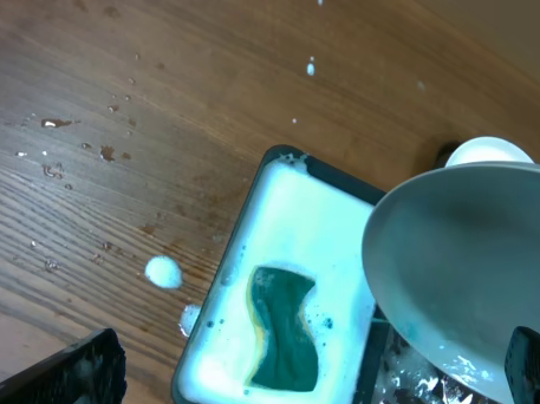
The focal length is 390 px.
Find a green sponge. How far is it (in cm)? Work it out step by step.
Pixel: (281, 331)
Edges: (283, 269), (283, 390)
Span in pixels = 390 − 269 = 121 px
Physical span ≈ 11.9 cm
Depth = focal length × physical span / span in pixels = 390 × 11.9 / 121 = 38.4 cm
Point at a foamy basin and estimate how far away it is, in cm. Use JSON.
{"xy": [280, 156], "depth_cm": 44.0}
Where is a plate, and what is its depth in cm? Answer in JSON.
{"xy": [529, 272], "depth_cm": 21.3}
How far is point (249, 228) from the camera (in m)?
0.409
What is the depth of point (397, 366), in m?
0.427
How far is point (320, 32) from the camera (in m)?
0.516
